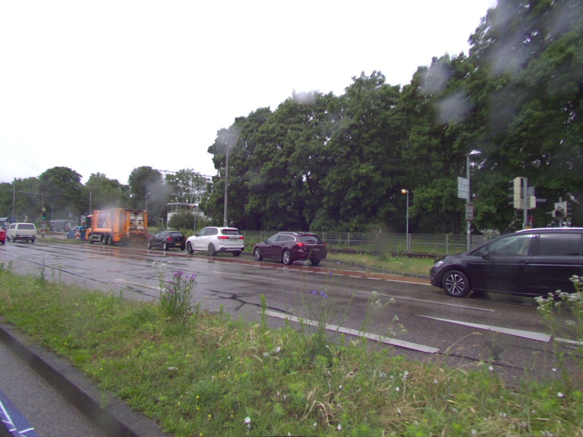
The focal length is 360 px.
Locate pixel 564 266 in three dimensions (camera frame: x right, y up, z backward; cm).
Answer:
(533, -91, -718)

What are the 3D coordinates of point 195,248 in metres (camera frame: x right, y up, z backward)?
(-6.16, -1.89, -23.33)

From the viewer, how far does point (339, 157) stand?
32.5 metres

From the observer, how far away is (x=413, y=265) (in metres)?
14.6

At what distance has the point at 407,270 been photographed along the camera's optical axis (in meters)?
13.8

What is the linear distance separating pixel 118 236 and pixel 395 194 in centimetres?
2603

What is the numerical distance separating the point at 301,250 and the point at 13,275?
34.6 feet

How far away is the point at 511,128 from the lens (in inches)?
842

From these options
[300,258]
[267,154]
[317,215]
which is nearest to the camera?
[300,258]

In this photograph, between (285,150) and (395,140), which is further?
(285,150)

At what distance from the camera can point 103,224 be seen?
1325 inches

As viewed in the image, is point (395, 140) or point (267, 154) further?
point (267, 154)

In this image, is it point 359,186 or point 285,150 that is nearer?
point 359,186

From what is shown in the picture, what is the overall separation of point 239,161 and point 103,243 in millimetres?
17779

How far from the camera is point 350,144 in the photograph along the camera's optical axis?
31.7m

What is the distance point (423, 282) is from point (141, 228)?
25.9 metres

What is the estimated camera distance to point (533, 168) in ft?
78.2

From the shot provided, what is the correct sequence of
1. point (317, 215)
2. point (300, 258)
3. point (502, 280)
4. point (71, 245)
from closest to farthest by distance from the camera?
point (502, 280) → point (300, 258) → point (71, 245) → point (317, 215)

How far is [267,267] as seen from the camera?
1516 cm

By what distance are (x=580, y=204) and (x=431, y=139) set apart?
10.7 m

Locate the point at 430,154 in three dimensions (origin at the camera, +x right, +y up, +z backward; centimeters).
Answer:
(1086, 488, -2853)

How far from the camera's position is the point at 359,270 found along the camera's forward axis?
14700 mm

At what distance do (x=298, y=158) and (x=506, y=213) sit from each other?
696 inches
